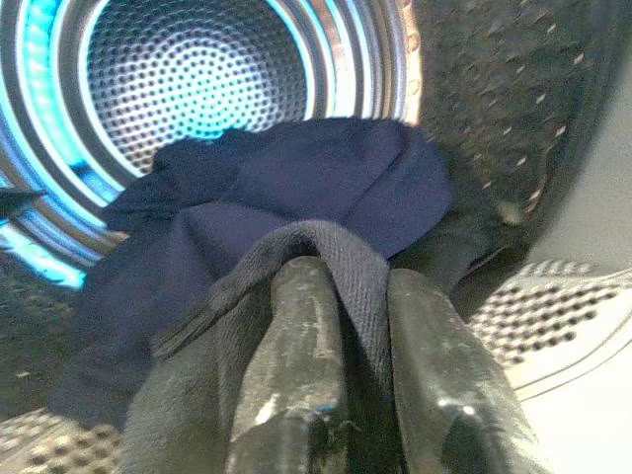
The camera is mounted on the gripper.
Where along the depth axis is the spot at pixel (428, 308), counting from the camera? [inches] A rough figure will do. 3 inches
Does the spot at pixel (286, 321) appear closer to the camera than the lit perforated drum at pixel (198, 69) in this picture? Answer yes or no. yes
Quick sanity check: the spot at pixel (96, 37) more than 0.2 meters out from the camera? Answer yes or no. yes
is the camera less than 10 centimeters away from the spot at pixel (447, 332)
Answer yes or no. yes
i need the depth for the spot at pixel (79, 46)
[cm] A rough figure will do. 50 centimeters
